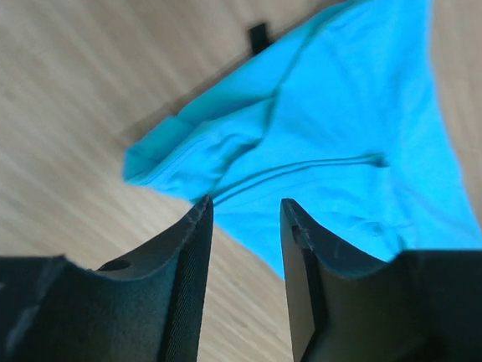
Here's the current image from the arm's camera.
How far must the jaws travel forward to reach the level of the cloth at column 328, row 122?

10.1 centimeters

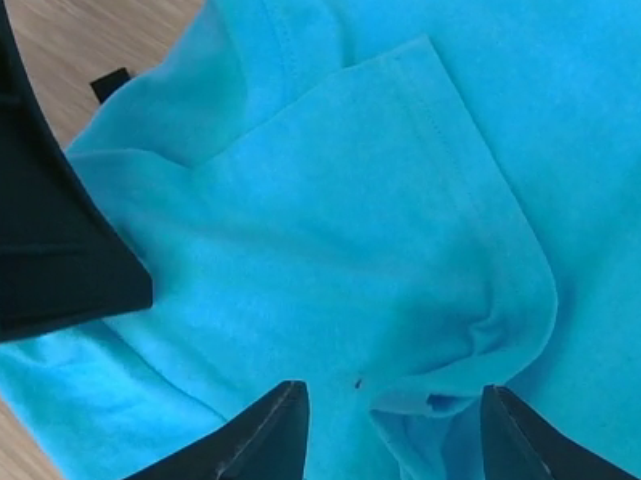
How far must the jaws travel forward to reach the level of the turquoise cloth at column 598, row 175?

8.6 centimeters

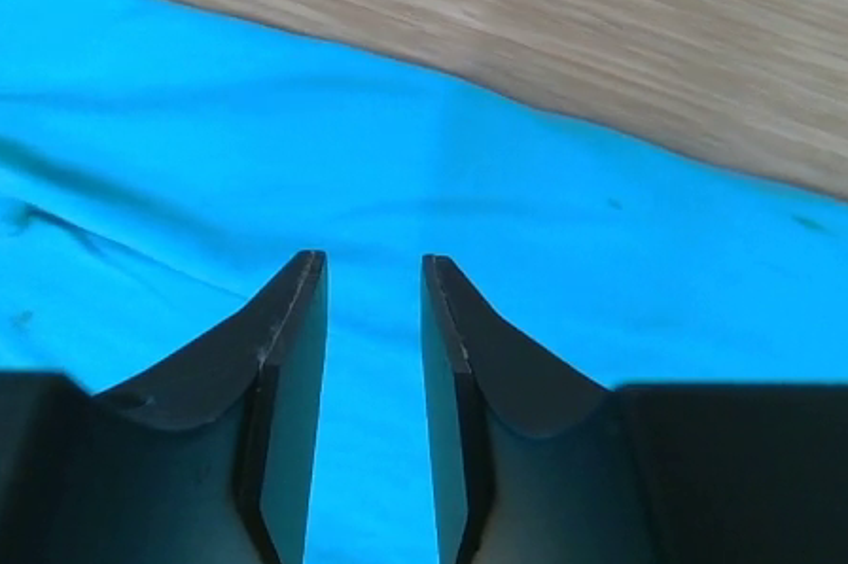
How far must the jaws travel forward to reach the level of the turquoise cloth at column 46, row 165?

11.3 centimeters

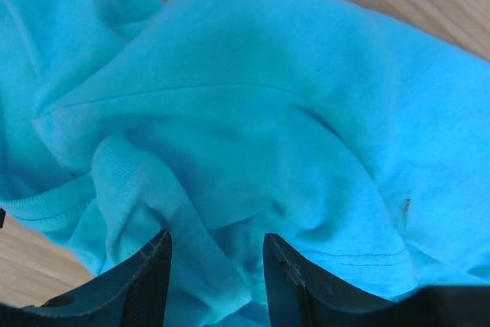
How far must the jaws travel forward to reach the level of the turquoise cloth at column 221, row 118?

3.9 centimeters

